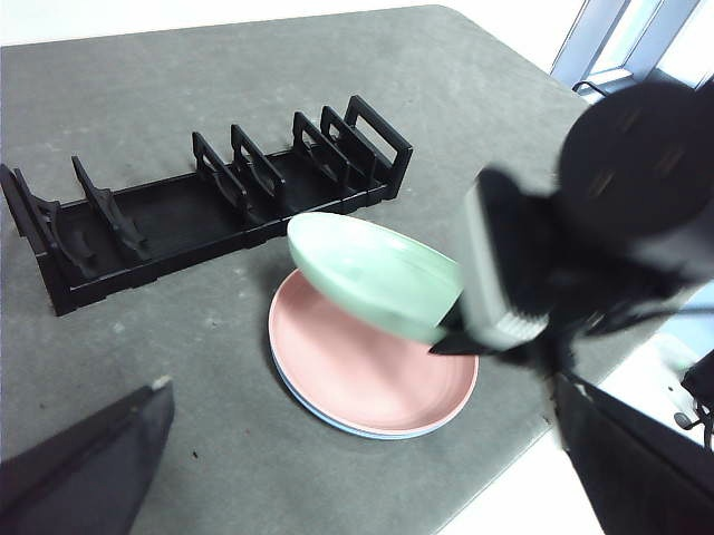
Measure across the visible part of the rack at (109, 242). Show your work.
Physical size: about 39.2 cm
Opposite edges: (29, 241), (380, 117)
Size in pixels = sqrt((380 - 29)^2 + (241 - 117)^2) = 372 px
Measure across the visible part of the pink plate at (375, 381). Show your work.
Physical size: about 18.2 cm
Opposite edges: (269, 323), (455, 413)
Size in pixels = sqrt((455 - 269)^2 + (413 - 323)^2) = 207 px
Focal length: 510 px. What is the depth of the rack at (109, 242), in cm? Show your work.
Distance = focal length * physical size / size in pixels = 510 * 39.2 / 372 = 53.7 cm
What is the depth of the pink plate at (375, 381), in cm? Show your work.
Distance = focal length * physical size / size in pixels = 510 * 18.2 / 207 = 44.8 cm
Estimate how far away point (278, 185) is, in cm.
53.6
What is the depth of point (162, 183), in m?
0.555
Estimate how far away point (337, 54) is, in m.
0.888
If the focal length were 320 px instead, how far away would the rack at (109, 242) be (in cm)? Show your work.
Distance = focal length * physical size / size in pixels = 320 * 39.2 / 372 = 33.7 cm
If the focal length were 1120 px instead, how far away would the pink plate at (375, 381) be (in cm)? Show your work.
Distance = focal length * physical size / size in pixels = 1120 * 18.2 / 207 = 98.5 cm
